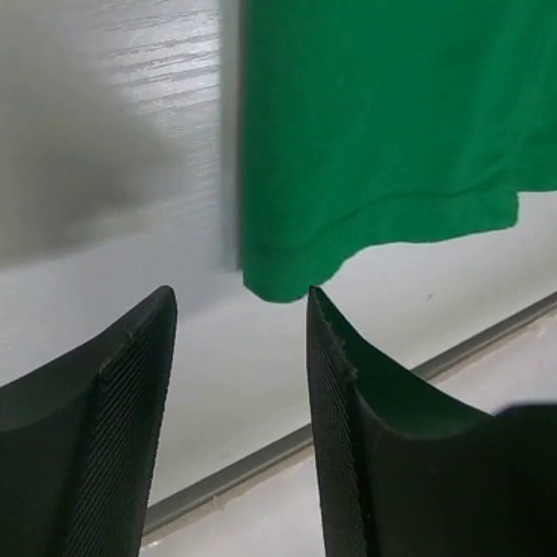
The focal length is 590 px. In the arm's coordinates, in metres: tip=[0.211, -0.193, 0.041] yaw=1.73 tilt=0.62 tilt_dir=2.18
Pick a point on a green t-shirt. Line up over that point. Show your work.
Green t-shirt: pixel (442, 45)
Going straight down, the gripper lands at: (182, 234)
Error right in the image: about 0.087 m
Error up in the image: about 0.042 m
Image right, in the arm's axes = (cos(yaw), sin(yaw)) = (cos(1.73), sin(1.73)) = (-0.159, 0.987)
Image up, in the arm's axes = (-sin(yaw), cos(yaw)) = (-0.987, -0.159)
Move = error right * image right + error up * image up = 0.087 * (-0.159, 0.987) + 0.042 * (-0.987, -0.159) = (-0.055, 0.079) m
Goal = tip + move = (0.211, -0.193) + (-0.055, 0.079) = (0.156, -0.114) m
Length of the move = sqrt((-0.055)^2 + 0.079^2) = 0.096 m
Already lined up (within 0.02 m)? 0.096 >= 0.02, so no
